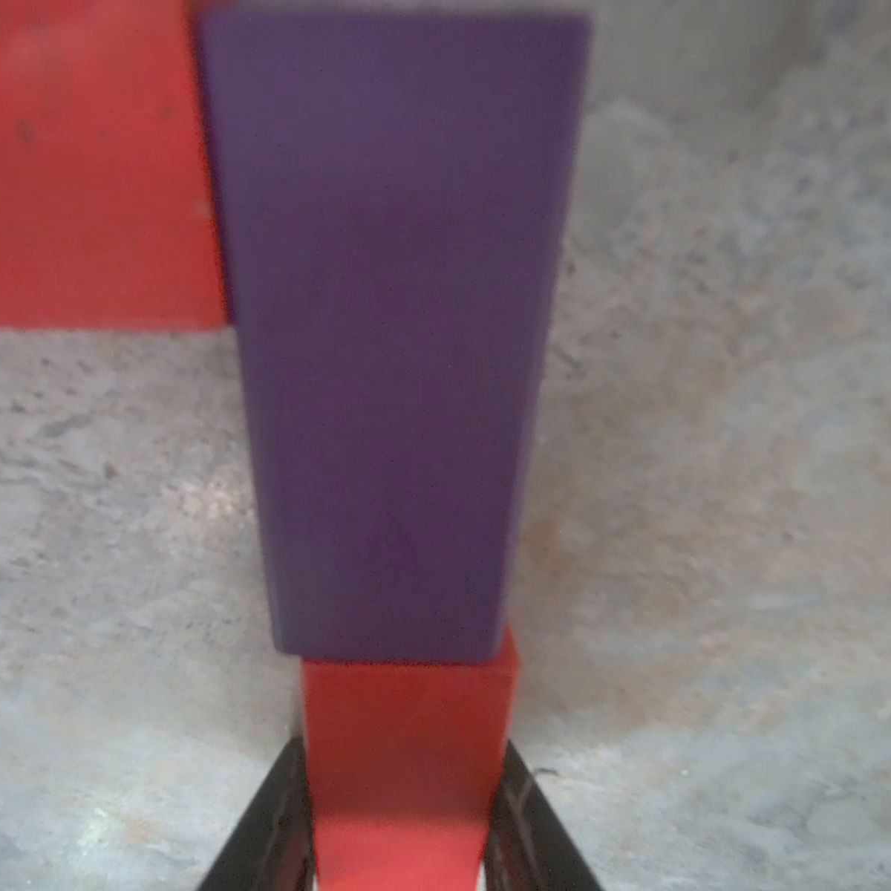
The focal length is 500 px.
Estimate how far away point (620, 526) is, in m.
0.076
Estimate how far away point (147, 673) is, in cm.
9.0
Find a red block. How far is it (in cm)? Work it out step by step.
Pixel: (405, 728)
Edges: (307, 770), (502, 760)
Size in pixels = √((502 - 307)² + (770 - 760)²) = 195 px
True size ≈ 3.0 cm
Depth = focal length × true size / size in pixels = 500 × 3.0 / 195 = 7.7 cm
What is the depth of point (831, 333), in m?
0.064
